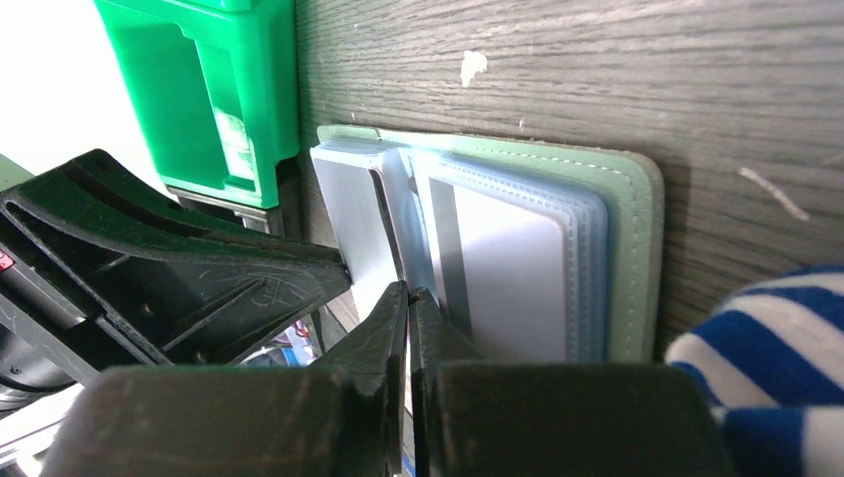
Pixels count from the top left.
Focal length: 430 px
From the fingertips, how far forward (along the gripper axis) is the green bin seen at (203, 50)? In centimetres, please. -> 8.5 cm from the fingertips.
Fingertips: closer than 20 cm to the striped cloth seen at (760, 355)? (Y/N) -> Y
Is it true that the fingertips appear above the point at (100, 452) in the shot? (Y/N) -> Y.
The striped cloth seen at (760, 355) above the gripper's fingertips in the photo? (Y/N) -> N.
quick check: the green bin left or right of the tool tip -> Left.
